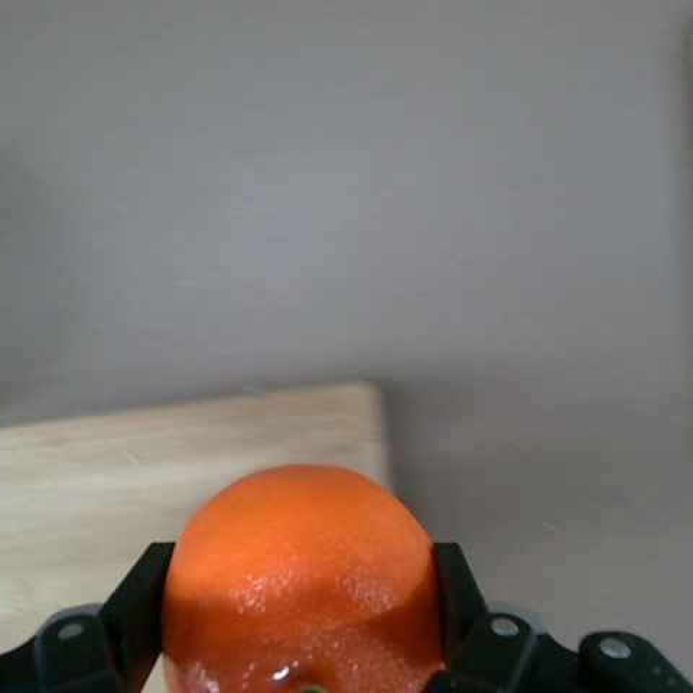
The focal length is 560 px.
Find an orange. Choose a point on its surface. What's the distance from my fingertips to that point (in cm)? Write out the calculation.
Where the fingertips would meet: pixel (304, 563), depth ~ 16.4 cm
Orange: pixel (301, 588), depth ~ 12.6 cm
Ahead = object depth - fingertip depth = 12.6 - 16.4 = -3.8 cm
Right of the fingertips ~ 0.2 cm
Down from the fingertips ~ -0.9 cm
Total distance = sqrt(ahead**2 + right**2 + down**2) = sqrt((-3.8)**2 + 0.2**2 + (-0.9)**2) = 3.9 cm
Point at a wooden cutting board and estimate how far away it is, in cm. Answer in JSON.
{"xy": [25, 520], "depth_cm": 26.0}
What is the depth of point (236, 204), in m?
0.27
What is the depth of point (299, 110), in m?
0.27
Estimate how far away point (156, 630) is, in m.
0.14
